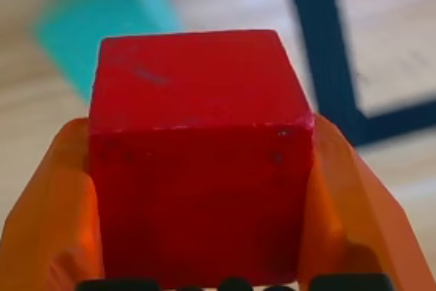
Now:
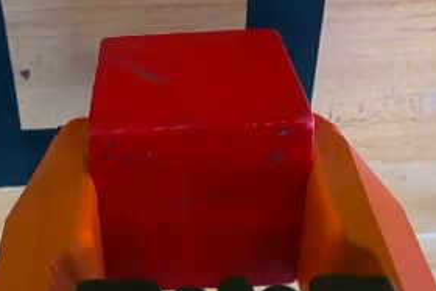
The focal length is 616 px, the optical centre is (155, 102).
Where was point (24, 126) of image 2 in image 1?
[361, 110]
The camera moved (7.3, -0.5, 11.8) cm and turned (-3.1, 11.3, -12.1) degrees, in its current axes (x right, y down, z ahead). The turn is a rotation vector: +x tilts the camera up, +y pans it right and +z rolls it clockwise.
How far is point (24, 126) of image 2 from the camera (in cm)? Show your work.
In image 1: (361, 110)
Lens distortion: small
Corrected for the turn = (361, 110) rotated by (3.1, -11.3, 12.1) degrees = (231, 106)
Disparity in x = 231 - 24 = 207 px
Pixels from centre = 231 - 155 = 76 px
Depth = (focal length · move right - pixels from centre · move ahead) / disparity = (616 · 7.3 - 76 · 11.8) / 207 = (4496.8 - 896.8) / 207 = 3600 / 207 = 17.4 cm
